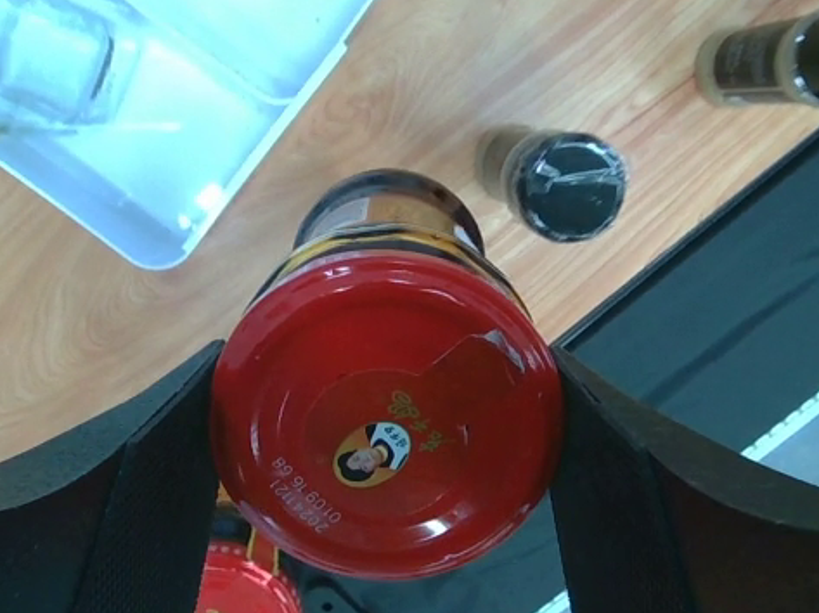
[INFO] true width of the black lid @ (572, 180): 4.0 cm
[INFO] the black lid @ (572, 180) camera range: 24.7 cm
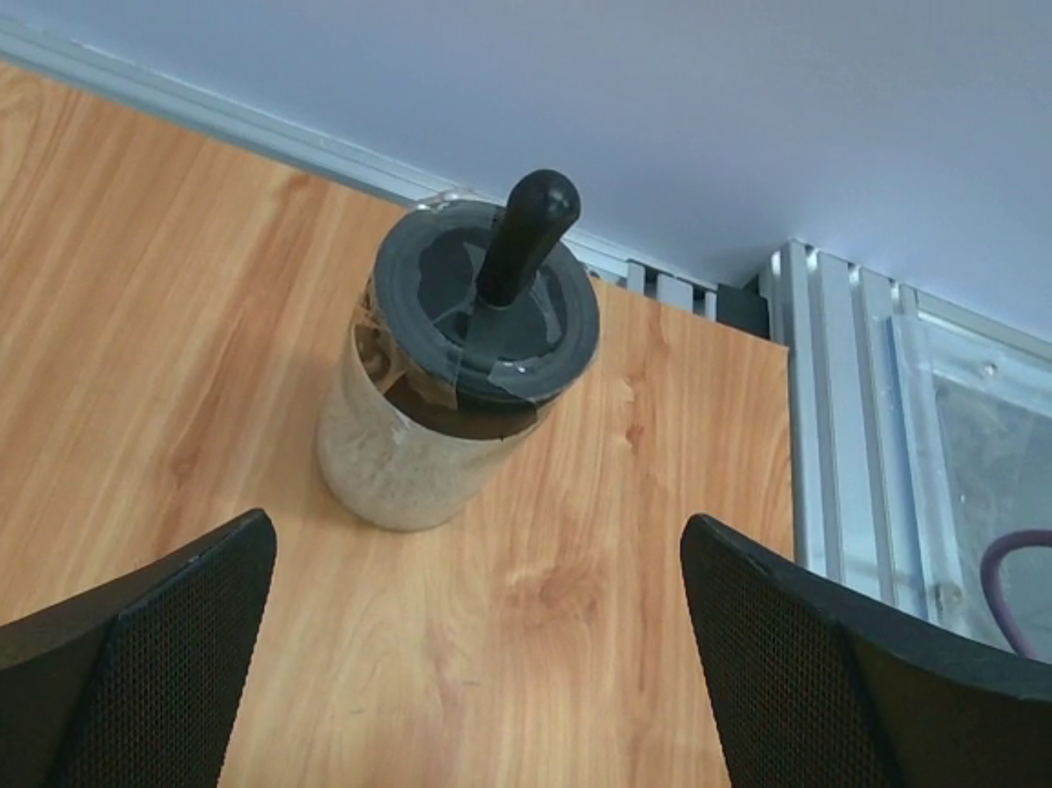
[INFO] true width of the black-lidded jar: 5.7 cm
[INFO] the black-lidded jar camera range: 17.5 cm
